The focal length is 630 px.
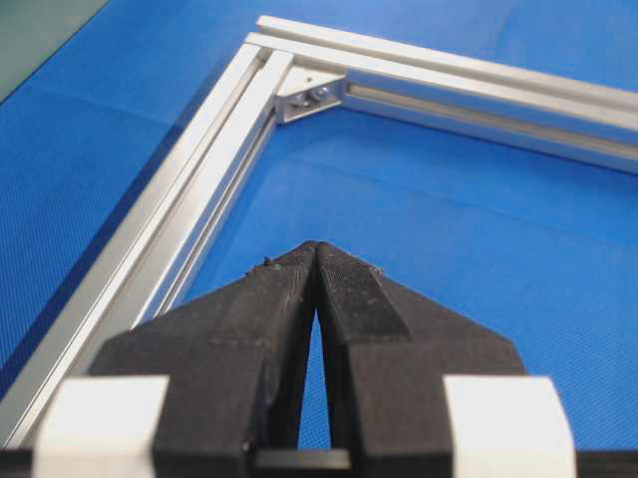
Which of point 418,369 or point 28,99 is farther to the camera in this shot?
point 28,99

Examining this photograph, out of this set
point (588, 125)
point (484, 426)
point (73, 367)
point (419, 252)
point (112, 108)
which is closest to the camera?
point (484, 426)

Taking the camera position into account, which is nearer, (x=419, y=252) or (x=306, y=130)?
(x=419, y=252)

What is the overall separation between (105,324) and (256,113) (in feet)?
0.424

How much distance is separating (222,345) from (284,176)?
0.244 m

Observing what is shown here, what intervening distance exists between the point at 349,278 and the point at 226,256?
0.173 meters

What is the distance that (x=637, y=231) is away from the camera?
305 mm

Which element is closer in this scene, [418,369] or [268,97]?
[418,369]

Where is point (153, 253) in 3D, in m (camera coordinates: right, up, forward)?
(-0.063, -0.007, 0.257)

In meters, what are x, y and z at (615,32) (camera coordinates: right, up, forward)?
(0.201, 0.132, 0.411)

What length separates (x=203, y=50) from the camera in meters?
0.383

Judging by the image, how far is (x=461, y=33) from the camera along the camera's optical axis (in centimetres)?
40.2

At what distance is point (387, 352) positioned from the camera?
0.075 metres

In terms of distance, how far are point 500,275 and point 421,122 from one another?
0.102 m

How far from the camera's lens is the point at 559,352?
26.0cm

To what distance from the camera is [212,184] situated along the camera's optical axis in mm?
280

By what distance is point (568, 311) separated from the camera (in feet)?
0.897

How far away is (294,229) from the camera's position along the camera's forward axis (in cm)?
29.6

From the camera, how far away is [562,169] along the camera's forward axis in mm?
330

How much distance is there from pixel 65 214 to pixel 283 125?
4.75 inches

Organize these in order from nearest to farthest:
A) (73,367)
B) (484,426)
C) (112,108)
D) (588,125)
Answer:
(484,426) < (73,367) < (588,125) < (112,108)

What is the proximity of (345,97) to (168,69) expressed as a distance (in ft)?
0.348

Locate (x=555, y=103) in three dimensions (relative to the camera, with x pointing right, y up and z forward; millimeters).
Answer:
(126, 67, 321)
